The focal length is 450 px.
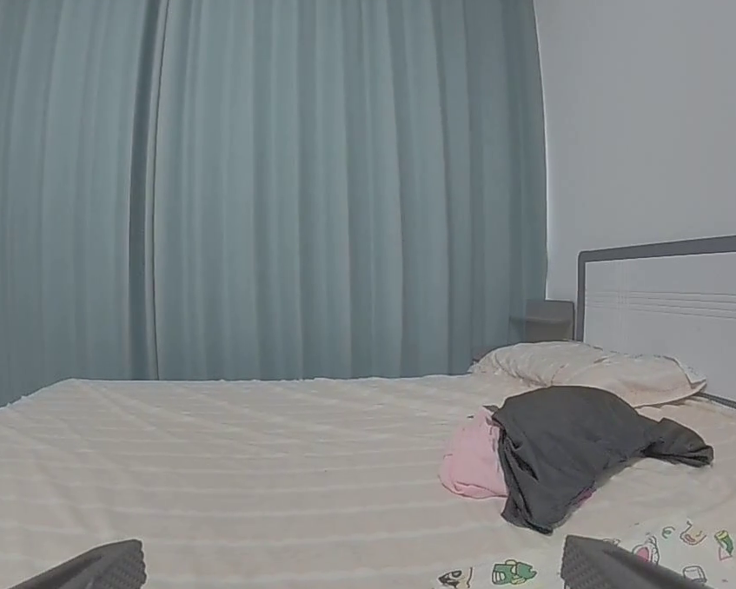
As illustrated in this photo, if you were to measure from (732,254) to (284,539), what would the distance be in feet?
4.081

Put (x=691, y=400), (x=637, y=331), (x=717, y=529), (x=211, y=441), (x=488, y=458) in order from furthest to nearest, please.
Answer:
(x=637, y=331) → (x=691, y=400) → (x=211, y=441) → (x=488, y=458) → (x=717, y=529)

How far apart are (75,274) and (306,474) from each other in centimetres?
146.2

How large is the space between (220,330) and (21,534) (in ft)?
4.276

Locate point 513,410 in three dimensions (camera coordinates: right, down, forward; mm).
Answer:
(256, 201, 757)

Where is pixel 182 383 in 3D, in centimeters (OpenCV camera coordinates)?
(-61.3, 28.9, 139.5)

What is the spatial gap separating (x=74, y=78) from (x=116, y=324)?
3.588 feet

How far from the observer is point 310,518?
57.3 centimetres

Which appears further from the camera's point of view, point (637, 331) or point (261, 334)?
point (261, 334)

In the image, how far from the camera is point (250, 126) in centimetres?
175.8

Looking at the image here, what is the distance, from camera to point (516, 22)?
197.5 centimetres

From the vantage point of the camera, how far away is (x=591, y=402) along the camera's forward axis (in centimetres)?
84.8

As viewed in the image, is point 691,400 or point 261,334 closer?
point 691,400

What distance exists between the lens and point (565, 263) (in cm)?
184.5

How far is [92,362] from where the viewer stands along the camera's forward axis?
5.338ft

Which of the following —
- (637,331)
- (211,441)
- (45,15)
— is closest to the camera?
(211,441)

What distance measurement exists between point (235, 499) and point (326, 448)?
258 millimetres

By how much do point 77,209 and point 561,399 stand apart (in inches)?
72.48

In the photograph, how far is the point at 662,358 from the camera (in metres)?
1.176

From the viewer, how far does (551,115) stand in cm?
193.4

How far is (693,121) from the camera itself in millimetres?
1115

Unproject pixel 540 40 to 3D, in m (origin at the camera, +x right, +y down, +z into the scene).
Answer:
(0.838, -1.242, 1.972)
